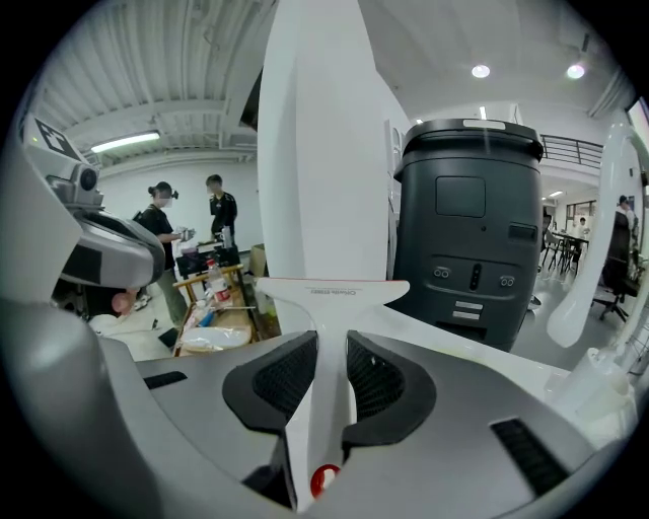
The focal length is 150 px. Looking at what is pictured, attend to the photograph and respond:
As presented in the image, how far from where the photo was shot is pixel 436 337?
0.247 meters

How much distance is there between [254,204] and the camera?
332.8 centimetres

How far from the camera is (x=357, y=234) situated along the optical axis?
0.290m

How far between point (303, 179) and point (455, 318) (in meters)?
0.637

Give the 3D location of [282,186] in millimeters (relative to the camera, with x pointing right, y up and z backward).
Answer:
(-79, 118, -232)

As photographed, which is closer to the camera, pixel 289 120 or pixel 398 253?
pixel 289 120

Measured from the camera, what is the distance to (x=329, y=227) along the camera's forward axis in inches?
9.48

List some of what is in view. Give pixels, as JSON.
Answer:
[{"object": "squeegee", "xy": [333, 294]}]

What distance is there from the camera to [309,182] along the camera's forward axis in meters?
0.204

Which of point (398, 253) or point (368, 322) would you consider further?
point (398, 253)

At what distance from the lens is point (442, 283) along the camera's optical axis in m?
0.456

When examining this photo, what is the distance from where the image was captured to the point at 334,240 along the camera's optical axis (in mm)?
253

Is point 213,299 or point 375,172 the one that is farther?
point 213,299

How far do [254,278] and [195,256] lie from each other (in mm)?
605

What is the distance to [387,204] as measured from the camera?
0.346 m

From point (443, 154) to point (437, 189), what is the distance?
0.115 meters

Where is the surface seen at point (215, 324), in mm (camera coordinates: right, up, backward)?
(-447, -261, -486)

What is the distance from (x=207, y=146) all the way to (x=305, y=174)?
426.7 centimetres
